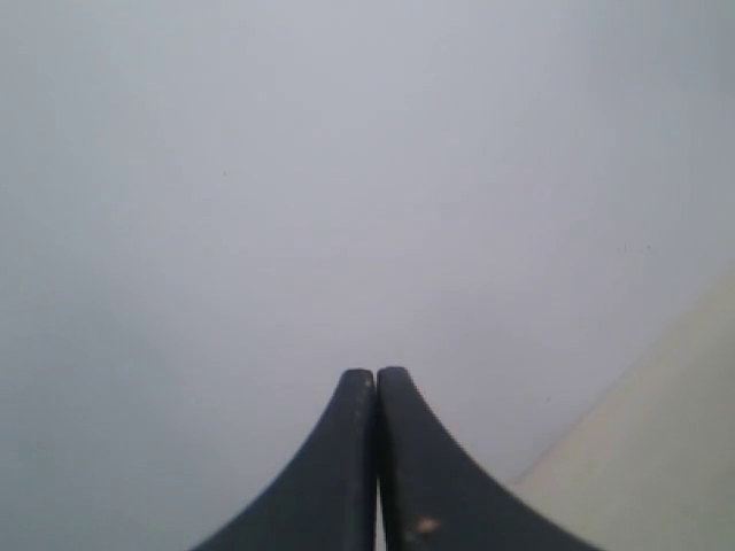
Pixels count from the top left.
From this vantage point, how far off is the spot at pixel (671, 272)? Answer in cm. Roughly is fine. I'd say 56 cm.
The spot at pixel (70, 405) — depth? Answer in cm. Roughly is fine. The depth is 47 cm.
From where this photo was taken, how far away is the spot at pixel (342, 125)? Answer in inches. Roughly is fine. The depth is 20 in.
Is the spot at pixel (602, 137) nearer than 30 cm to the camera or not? no
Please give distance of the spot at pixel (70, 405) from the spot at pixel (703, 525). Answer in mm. roughly 497 mm
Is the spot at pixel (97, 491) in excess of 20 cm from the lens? yes
